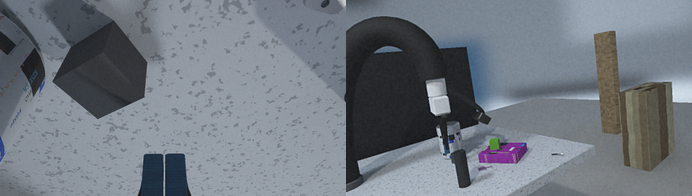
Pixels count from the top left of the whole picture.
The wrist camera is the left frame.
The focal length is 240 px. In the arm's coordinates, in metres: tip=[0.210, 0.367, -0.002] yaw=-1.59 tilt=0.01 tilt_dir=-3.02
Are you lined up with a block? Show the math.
Block: at (103, 72)
Where the gripper would land: (164, 97)
Error right in the image ~ -0.027 m
Error up in the image ~ 0.043 m
Image right, in the arm's axes = (cos(yaw), sin(yaw)) = (cos(-1.59), sin(-1.59)) = (-0.019, -1.000)
Image up, in the arm's axes = (-sin(yaw), cos(yaw)) = (1.000, -0.019)
Move = error right * image right + error up * image up = -0.027 * (-0.019, -1.000) + 0.043 * (1.000, -0.019) = (0.044, 0.026) m
Target = tip + move = (0.210, 0.367) + (0.044, 0.026) = (0.254, 0.393) m
Distance to move = sqrt(0.044**2 + 0.026**2) = 0.051 m
Lined up (within 0.02 m)? 0.051 >= 0.02, so no
